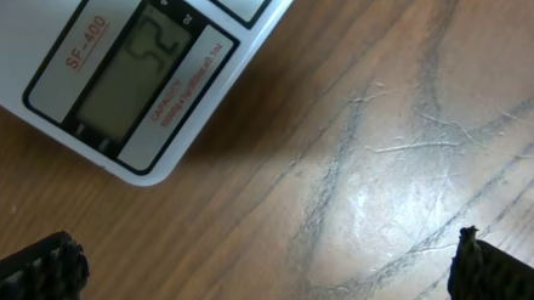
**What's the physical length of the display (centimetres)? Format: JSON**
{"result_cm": 5.2}

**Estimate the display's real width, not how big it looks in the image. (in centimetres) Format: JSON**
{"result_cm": 2.0}

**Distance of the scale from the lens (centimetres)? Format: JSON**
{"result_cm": 14.8}

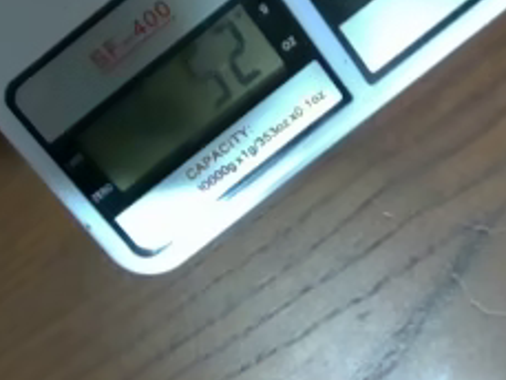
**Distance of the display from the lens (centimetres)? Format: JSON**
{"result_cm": 17.9}

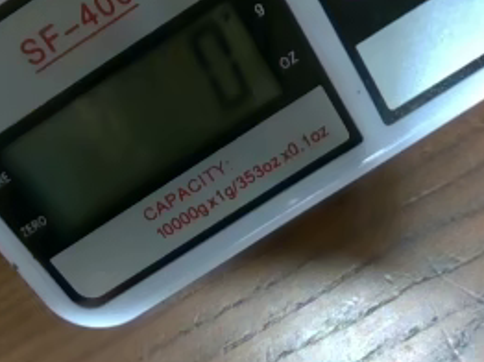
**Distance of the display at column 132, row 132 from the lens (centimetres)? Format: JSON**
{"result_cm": 11.5}

